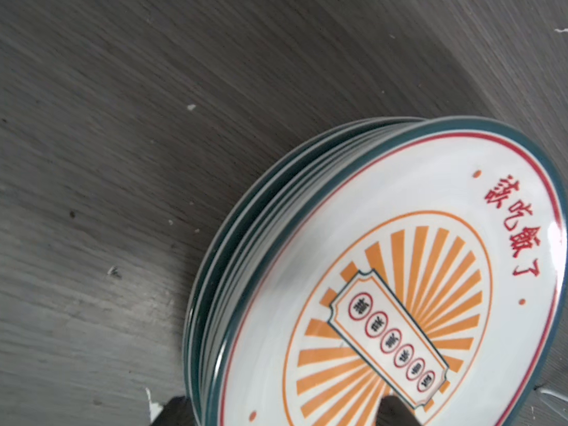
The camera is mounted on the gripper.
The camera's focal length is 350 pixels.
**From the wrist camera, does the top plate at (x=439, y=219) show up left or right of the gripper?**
Right

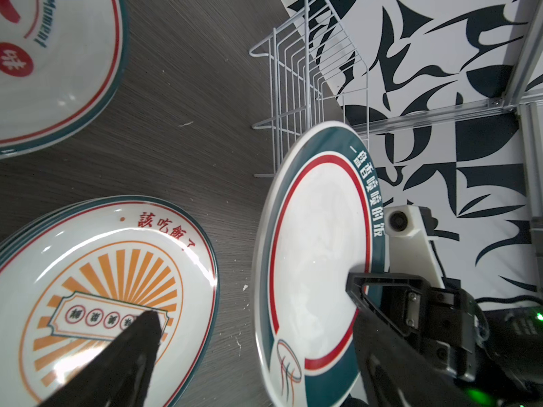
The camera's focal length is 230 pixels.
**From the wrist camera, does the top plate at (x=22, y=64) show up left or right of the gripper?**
Left

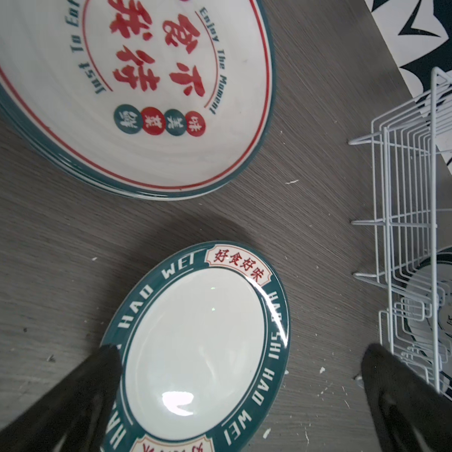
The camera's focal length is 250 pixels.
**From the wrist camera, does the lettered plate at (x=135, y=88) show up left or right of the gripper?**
Left

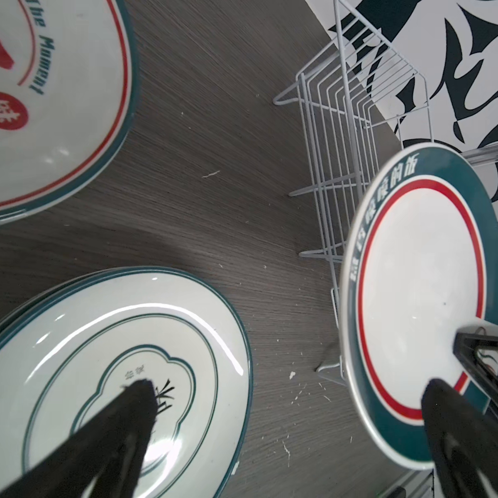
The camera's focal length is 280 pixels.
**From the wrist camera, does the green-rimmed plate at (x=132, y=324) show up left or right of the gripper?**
Left

